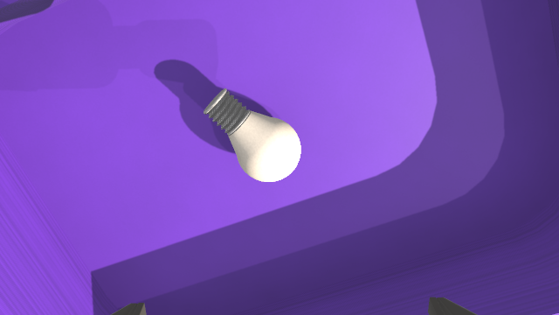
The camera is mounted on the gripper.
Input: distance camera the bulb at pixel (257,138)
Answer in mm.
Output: 182
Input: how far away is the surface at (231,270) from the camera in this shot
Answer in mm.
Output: 234
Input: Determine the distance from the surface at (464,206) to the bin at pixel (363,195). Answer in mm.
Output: 49
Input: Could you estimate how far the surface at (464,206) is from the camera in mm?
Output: 220
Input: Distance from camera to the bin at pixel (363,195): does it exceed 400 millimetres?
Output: No.
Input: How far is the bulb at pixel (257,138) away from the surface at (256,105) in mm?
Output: 25
